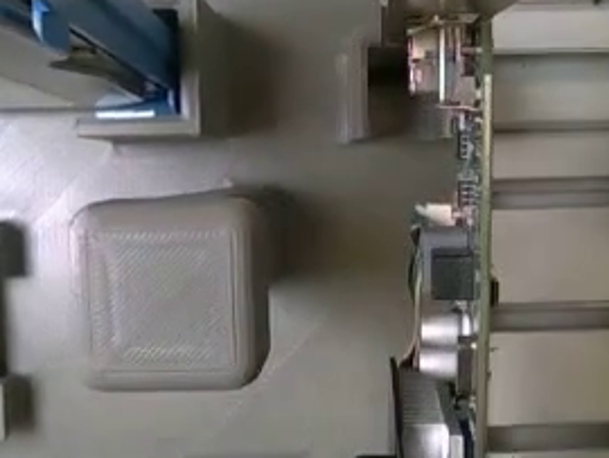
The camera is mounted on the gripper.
(1) Which sits further from the lens, the spot at pixel (256, 348) or the spot at pixel (598, 3)?
Solution: the spot at pixel (598, 3)
(2) How far into the scene is the spot at pixel (540, 73), counting from the camera? Round it.
Solution: 0.28 meters
(3) Compute the norm of the vector from the spot at pixel (256, 348) to the spot at pixel (375, 186). Round it.
Solution: 0.14 meters
(4) Work out how far the spot at pixel (357, 55) is from the camera's viewpoint. Round it.
Solution: 0.23 meters
(5) Tell me how far it is between the spot at pixel (540, 73) and the spot at pixel (598, 3). Round it.
Solution: 0.03 meters
